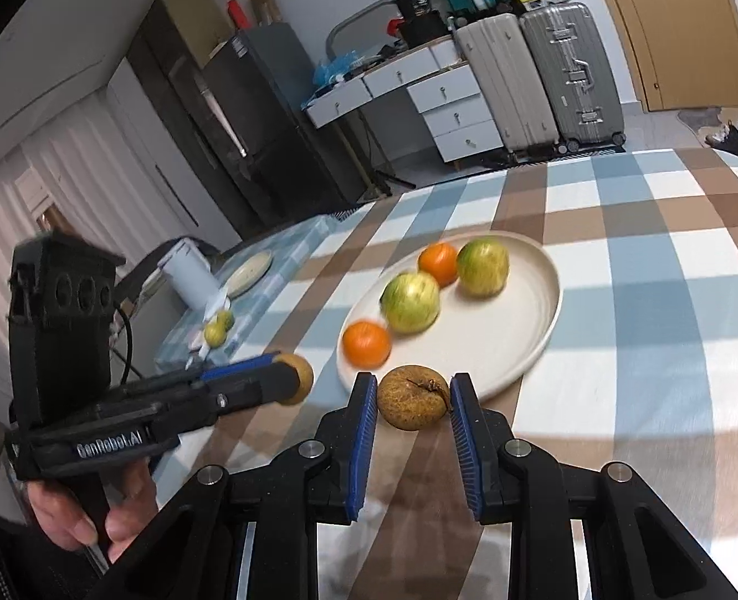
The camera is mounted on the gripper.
The distance from the surface at (573, 373) to the surface at (138, 265) is 2.2 m.
Out of the surface at (244, 137) and the surface at (650, 318), closest to the camera is the surface at (650, 318).
The straight-line distance between the surface at (438, 138) and the surface at (244, 137) is 1.4 m.
The z-distance from the camera to the surface at (138, 265) is 1.8 m.
Of the surface at (245, 210) and the surface at (573, 373), the one sitting further away is the surface at (245, 210).
Of the surface at (438, 138) and the surface at (321, 458), the one in front from the camera's view is the surface at (321, 458).
